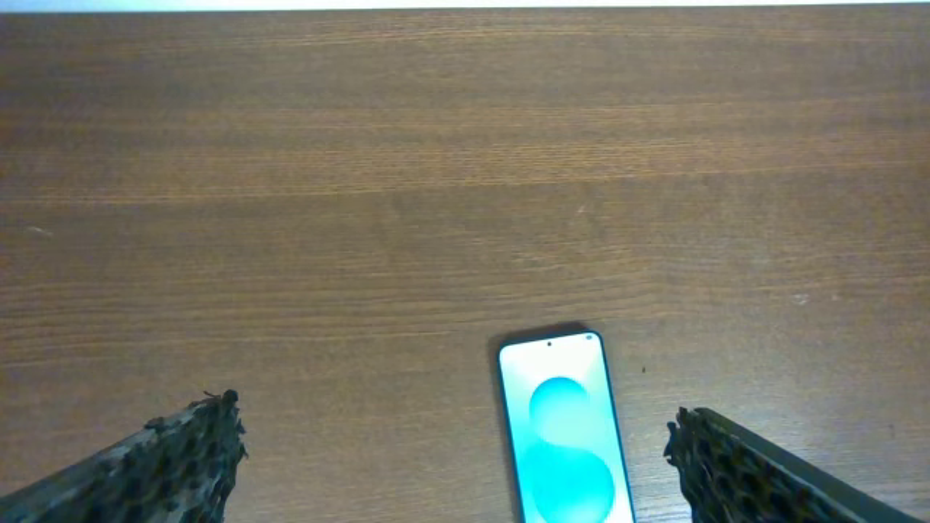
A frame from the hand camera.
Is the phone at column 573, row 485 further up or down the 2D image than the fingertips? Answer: In the 2D image, the phone at column 573, row 485 appears further down.
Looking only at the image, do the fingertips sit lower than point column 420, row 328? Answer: Yes.
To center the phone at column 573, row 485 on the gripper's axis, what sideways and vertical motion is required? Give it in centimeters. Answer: You'd move 7 centimeters to the right and 20 centimeters down.
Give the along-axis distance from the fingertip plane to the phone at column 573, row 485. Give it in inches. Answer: 6 inches or so.
